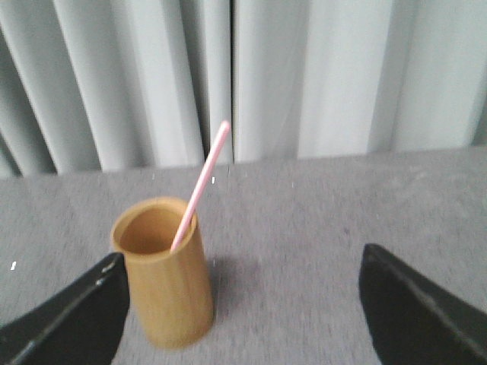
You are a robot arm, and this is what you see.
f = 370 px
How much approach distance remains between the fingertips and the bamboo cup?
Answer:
around 16.7cm
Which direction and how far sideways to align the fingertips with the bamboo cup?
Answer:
left: 7.1cm
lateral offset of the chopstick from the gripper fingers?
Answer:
left: 4.2cm
